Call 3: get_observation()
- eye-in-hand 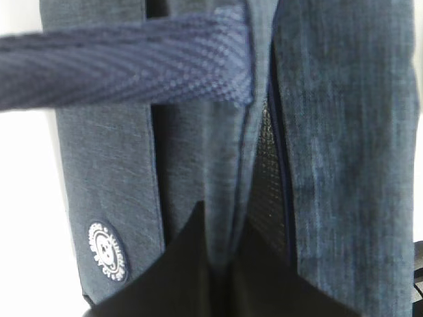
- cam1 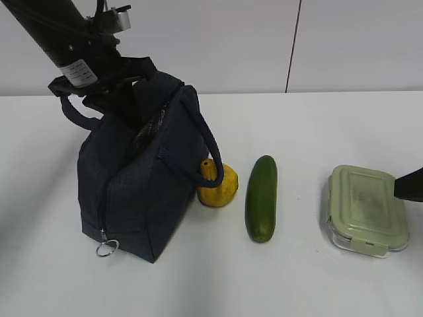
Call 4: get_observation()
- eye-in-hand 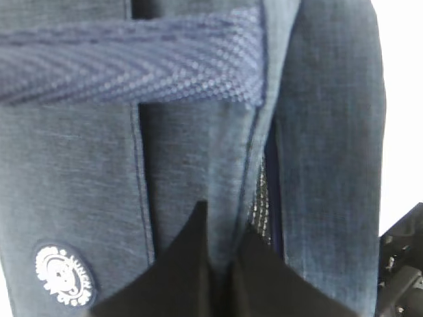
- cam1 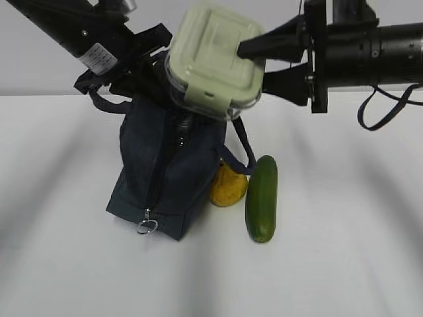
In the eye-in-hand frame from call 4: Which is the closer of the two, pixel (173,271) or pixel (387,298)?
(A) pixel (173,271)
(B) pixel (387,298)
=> (A)
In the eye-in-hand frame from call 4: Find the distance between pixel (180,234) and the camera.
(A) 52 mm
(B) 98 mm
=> (B)
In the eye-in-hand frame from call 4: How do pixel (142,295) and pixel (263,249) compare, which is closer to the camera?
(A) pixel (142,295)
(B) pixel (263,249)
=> (A)
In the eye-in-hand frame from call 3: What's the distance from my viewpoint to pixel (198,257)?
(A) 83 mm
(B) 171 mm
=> (A)
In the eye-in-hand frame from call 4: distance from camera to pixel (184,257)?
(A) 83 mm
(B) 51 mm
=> (A)
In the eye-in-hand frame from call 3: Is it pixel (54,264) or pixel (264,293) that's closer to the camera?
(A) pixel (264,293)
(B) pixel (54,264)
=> (A)
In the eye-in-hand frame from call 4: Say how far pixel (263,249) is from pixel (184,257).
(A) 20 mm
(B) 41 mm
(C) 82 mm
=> (A)
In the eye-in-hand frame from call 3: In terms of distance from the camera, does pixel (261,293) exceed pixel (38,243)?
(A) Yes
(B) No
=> (B)
